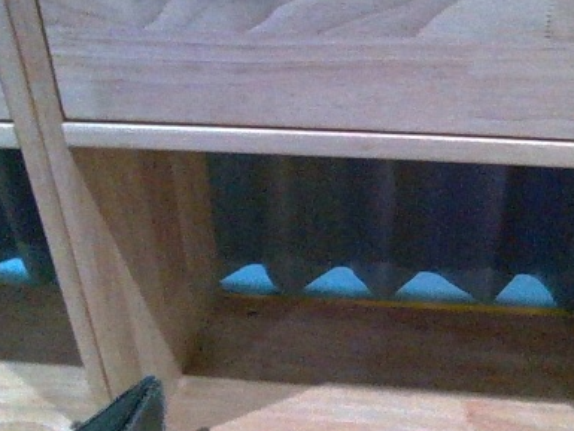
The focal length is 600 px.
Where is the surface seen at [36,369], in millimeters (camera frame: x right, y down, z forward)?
(-298, 185, 730)

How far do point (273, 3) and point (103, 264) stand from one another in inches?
10.31

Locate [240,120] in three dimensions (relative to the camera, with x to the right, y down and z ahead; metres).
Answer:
(-0.029, -0.062, 0.403)

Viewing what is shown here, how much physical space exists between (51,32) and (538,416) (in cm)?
59.3

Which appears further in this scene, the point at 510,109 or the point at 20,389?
the point at 20,389

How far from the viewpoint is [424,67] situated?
368 mm

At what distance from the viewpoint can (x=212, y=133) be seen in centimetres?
40.4

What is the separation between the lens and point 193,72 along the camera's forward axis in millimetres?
396

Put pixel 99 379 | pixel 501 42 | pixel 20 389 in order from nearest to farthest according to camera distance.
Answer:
pixel 501 42 → pixel 99 379 → pixel 20 389

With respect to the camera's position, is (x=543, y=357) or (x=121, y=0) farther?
(x=543, y=357)

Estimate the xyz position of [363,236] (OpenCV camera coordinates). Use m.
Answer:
(0.107, 0.030, 0.828)

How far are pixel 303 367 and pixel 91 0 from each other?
0.48 m

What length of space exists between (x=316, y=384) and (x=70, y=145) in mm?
404

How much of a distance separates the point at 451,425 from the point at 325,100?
41.7 cm

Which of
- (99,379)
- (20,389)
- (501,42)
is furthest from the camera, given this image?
(20,389)

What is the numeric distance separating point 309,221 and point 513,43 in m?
0.51

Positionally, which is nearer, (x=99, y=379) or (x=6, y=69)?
(x=6, y=69)

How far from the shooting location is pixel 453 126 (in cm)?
38.2

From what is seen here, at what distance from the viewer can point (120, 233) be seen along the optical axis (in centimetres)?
53.2

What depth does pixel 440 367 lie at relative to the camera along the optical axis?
71.4cm

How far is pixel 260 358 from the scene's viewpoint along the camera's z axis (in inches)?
29.43

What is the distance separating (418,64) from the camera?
367mm

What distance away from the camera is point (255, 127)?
408 millimetres
